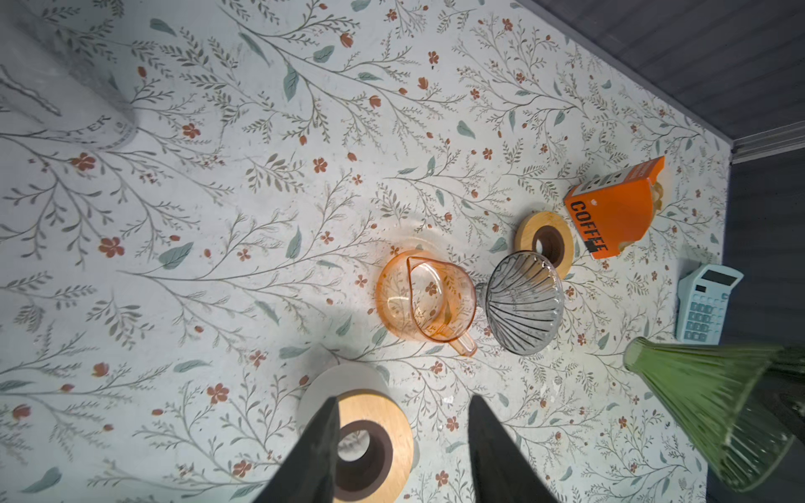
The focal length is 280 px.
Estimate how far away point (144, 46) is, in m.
0.278
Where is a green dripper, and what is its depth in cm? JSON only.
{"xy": [702, 379], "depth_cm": 18.8}
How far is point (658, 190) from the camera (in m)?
0.373
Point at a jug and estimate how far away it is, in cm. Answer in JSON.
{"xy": [426, 290], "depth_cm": 36.8}
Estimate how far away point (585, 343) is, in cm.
45.9
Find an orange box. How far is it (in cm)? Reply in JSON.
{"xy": [613, 205], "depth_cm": 39.5}
